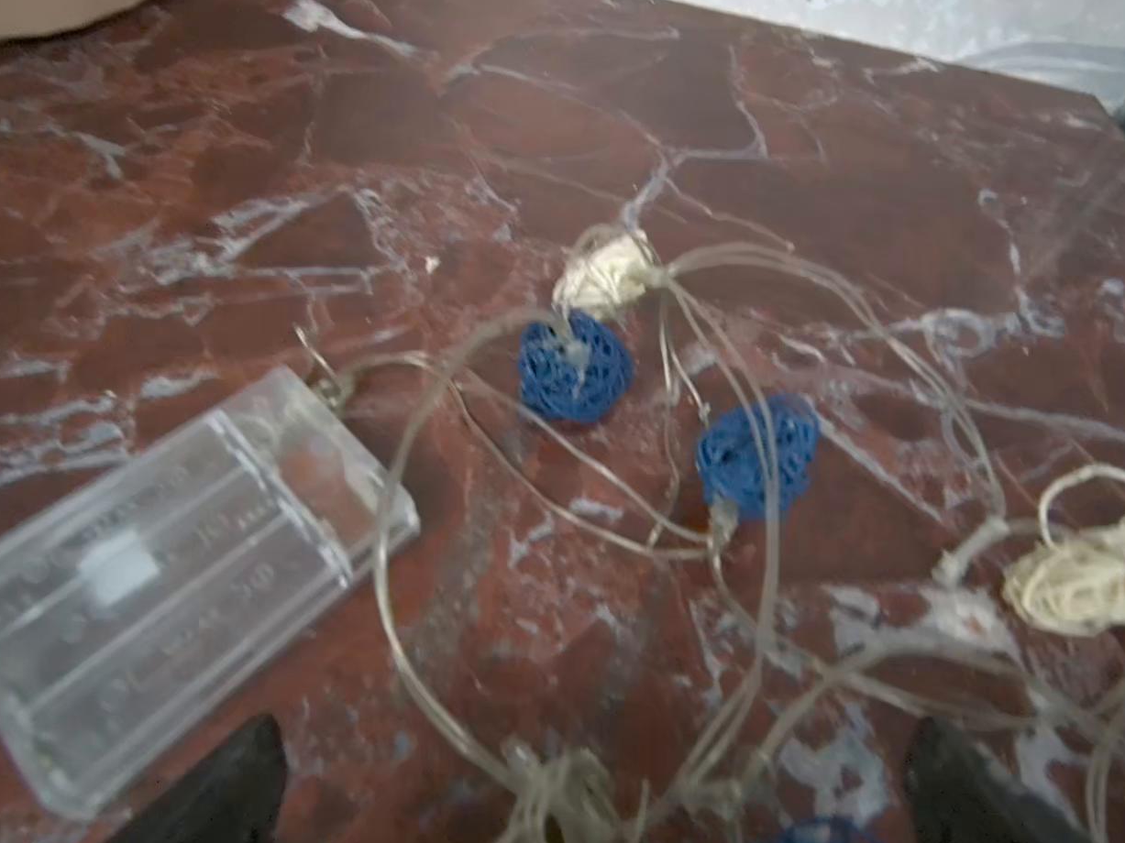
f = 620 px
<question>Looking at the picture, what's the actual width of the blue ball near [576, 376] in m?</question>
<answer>I'd put it at 0.032 meters.</answer>
